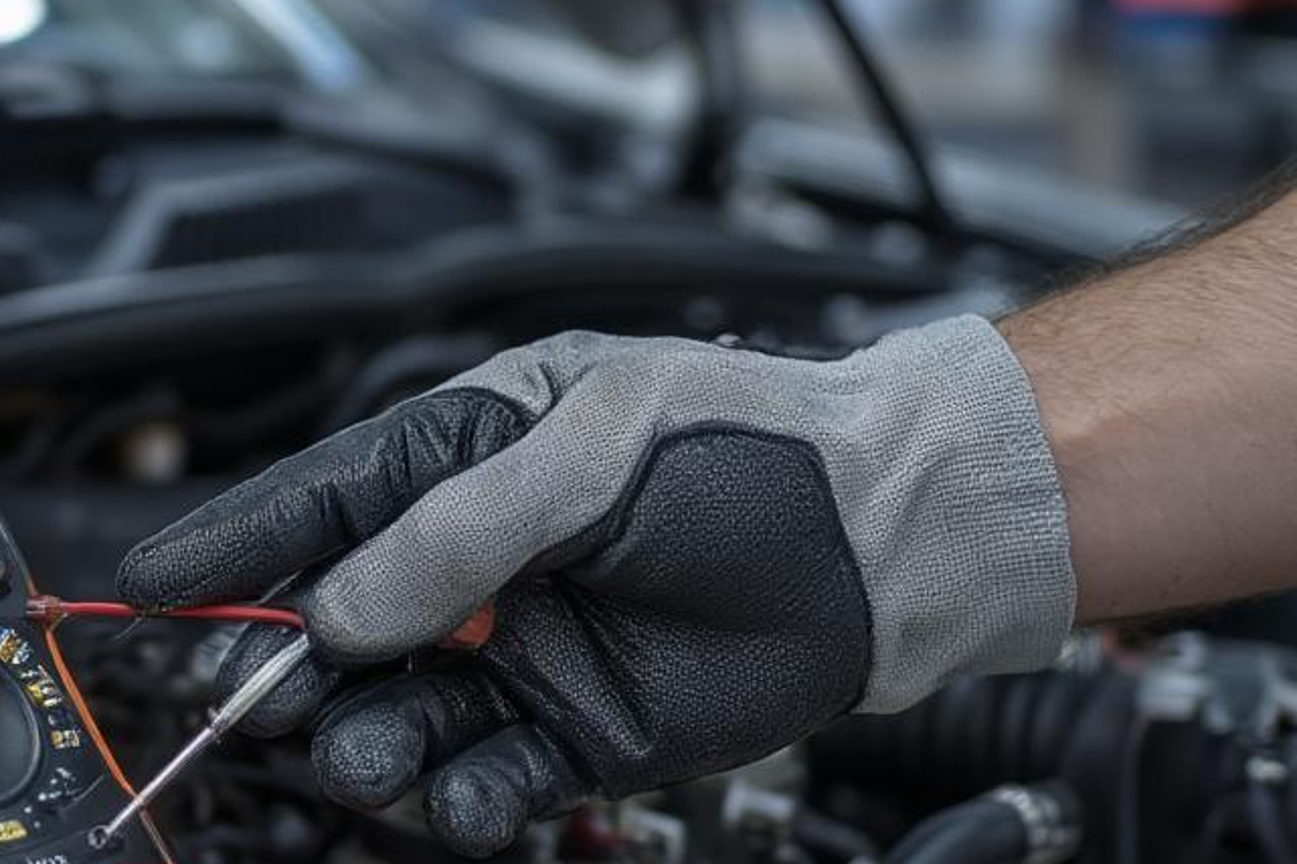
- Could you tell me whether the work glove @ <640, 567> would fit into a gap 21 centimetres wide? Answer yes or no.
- yes
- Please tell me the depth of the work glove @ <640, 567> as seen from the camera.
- roughly 83.8 centimetres
